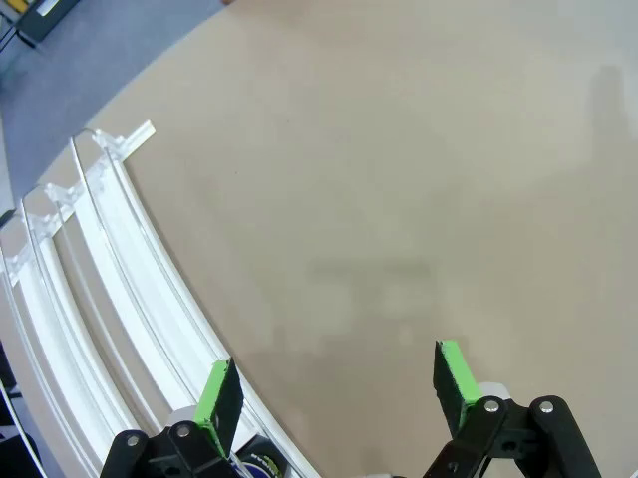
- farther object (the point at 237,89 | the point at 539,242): point at 237,89
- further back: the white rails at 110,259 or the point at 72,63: point at 72,63
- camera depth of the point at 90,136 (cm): 29.3
